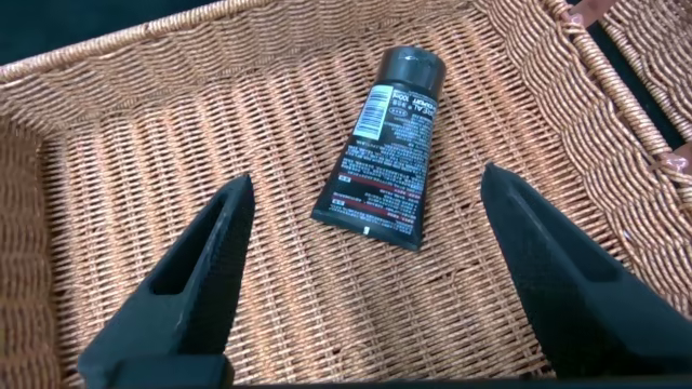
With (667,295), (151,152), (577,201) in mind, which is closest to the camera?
(667,295)

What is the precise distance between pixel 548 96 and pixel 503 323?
16.7cm

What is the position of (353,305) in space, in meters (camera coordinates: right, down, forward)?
(0.009, 0.076, 0.237)

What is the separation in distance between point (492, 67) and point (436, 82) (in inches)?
3.31

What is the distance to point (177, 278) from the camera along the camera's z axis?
8.3 cm

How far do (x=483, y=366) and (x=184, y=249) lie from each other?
0.694 feet

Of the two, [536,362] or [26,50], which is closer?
[536,362]

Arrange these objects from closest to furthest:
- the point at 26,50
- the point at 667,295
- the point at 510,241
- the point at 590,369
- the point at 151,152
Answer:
1. the point at 590,369
2. the point at 510,241
3. the point at 667,295
4. the point at 151,152
5. the point at 26,50

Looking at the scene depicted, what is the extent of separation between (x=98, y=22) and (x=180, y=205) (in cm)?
21.2

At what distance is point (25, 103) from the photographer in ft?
0.817

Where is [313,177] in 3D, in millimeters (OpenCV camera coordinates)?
(-20, -12, 266)

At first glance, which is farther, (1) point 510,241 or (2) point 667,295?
(2) point 667,295

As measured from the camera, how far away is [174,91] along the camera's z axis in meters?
0.285

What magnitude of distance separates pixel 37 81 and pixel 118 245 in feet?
0.413

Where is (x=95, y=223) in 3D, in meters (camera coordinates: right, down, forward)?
(-0.184, 0.023, 0.261)

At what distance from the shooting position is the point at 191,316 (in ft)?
0.237

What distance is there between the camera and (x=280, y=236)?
0.831 feet

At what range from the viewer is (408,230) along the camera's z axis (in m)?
0.232

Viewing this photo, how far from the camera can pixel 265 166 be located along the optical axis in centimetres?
27.0

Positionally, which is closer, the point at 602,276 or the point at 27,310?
the point at 602,276

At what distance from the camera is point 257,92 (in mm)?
289

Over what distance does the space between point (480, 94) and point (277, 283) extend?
21.5 centimetres

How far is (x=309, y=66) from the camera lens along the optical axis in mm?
296
